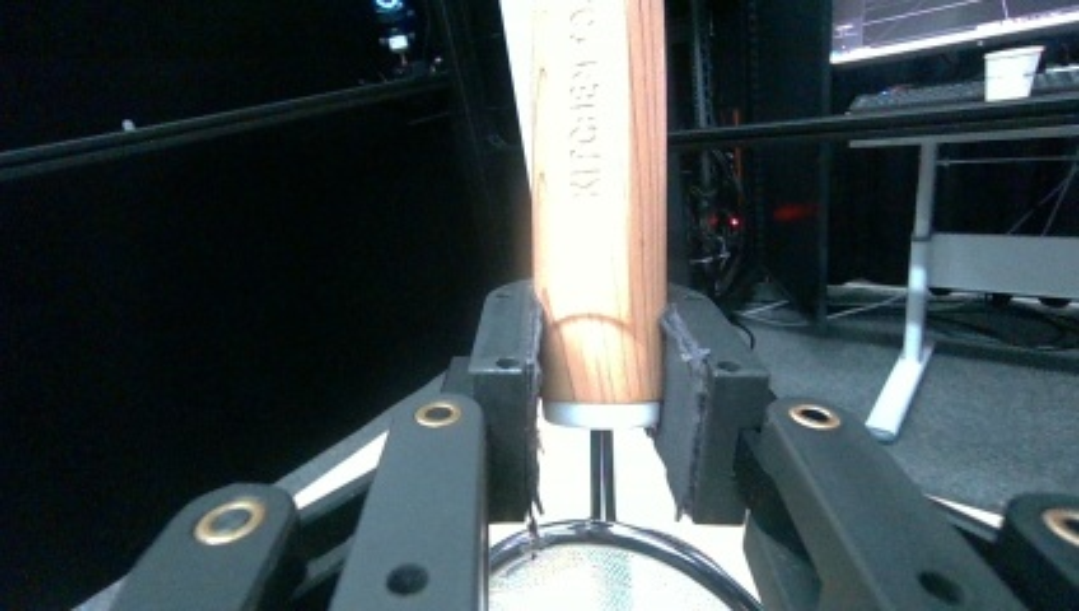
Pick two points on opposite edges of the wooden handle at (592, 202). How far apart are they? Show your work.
Actual size ≈ 2.3 cm
Opposite edges: (533, 202), (665, 202)
Size in pixels = 665 − 533 = 132 px
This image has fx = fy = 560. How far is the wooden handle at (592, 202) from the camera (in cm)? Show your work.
Distance = focal length × actual size / size in pixels = 560 × 2.3 / 132 = 9.8 cm
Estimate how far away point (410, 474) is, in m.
0.060
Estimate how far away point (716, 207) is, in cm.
190.1
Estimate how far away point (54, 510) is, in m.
0.898
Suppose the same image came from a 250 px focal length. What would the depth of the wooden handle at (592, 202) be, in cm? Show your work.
Distance = focal length × actual size / size in pixels = 250 × 2.3 / 132 = 4.4 cm
